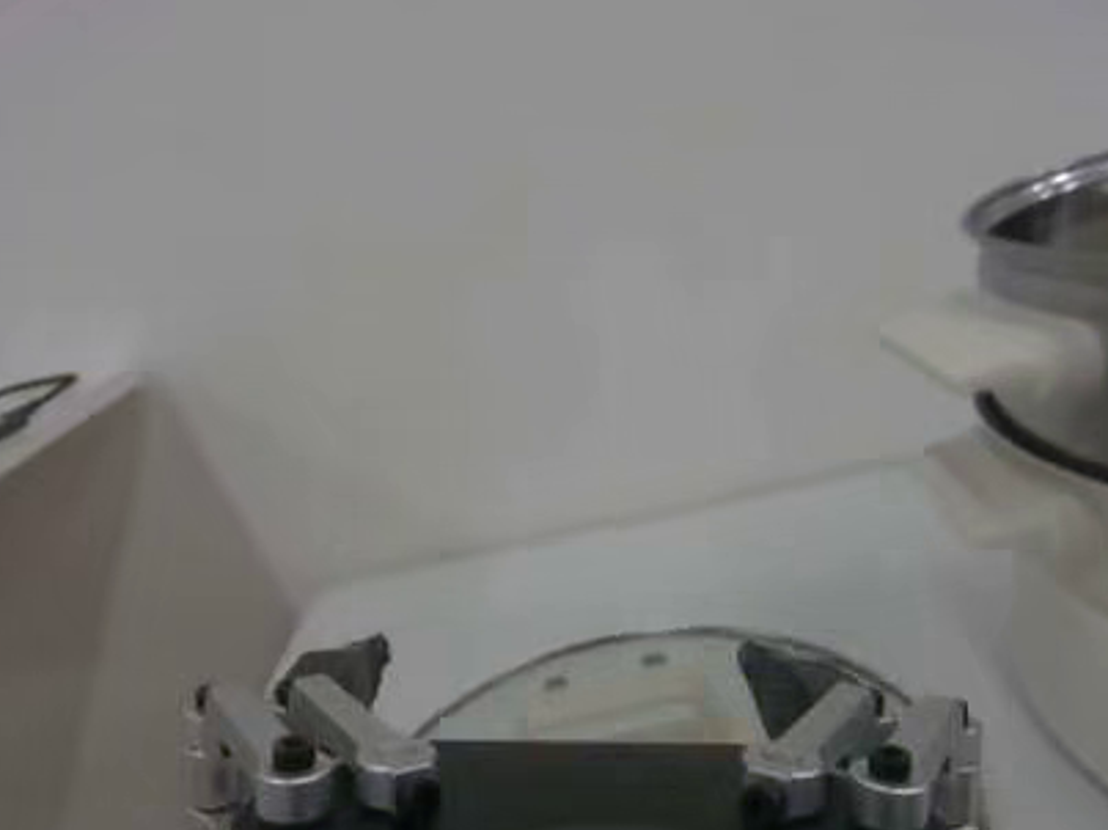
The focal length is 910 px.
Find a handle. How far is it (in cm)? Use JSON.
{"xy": [988, 344], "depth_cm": 29.8}
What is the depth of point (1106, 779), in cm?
34.1
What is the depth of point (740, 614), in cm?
53.0
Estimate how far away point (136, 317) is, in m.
0.644
